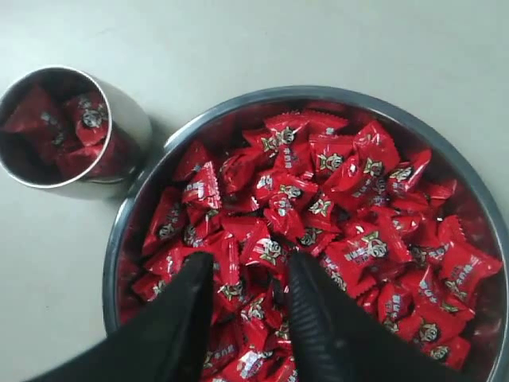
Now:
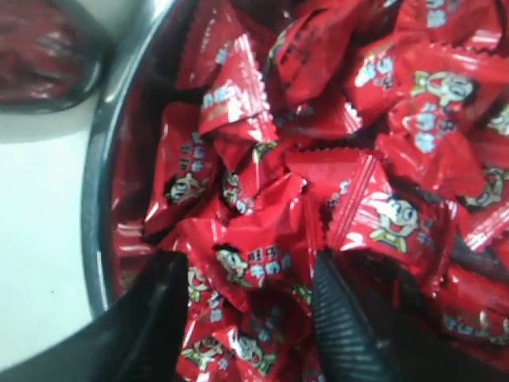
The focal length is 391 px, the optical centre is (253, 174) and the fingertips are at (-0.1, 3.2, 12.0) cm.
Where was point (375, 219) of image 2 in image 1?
[262, 249]
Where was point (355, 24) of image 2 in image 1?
[257, 162]
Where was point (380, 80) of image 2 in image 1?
[267, 187]
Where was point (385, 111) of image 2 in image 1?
[268, 199]
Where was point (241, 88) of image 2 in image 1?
[206, 183]
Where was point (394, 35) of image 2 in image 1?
[273, 169]
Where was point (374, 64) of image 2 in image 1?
[265, 179]
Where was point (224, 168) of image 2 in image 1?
[188, 223]
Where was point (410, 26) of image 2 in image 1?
[279, 166]
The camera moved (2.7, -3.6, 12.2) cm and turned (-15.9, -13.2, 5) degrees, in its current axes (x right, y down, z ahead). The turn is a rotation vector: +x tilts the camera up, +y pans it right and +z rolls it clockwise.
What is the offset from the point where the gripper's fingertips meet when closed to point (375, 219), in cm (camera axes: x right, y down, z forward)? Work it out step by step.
Same point in image 1: (262, 249)
Lens distortion: small
Corrected for the turn = (262, 249) rotated by (15.9, 13.2, -5) degrees = (356, 135)
Shift in y = 135 - 219 = -84 px
Pixels from centre = 135 - 174 = -39 px
Depth = (focal length * move down - pixels from centre * move ahead) / shift = (391 * (-3.6) - (-39) * 12.2) / (-84) = (-1407.6 - (-475.8)) / (-84) = -931.8 / (-84) = 11.1 cm
Right of the camera = (x - centre x) * depth / focal length = (375 - 253) * 11.1 / 391 = 3.5 cm
Down from the camera = (y - centre y) * depth / focal length = (219 - 174) * 11.1 / 391 = 1.3 cm
Offset = (right, down, depth) - fingertips = (3.5, 1.3, 11.1) - (-0.1, 3.2, 12.0) = (3.6, -1.9, -0.9) cm
Between the fingers? no
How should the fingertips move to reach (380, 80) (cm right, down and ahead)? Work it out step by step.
Same point in image 1: (267, 187)
Lens distortion: small, but the point shifts too little to triangulate reliably
Depth ≈ 11.2 cm
Right of the camera = (x - centre x) * depth / focal length = (380 - 253) * 11.2 / 391 = 3.6 cm
Down from the camera = (y - centre y) * depth / focal length = (80 - 174) * 11.2 / 391 = -2.7 cm
Offset = (right, down, depth) - fingertips = (3.6, -2.7, 11.2) - (-0.1, 3.2, 12.0) = (3.7, -5.9, -0.8) cm
Between the fingers? no
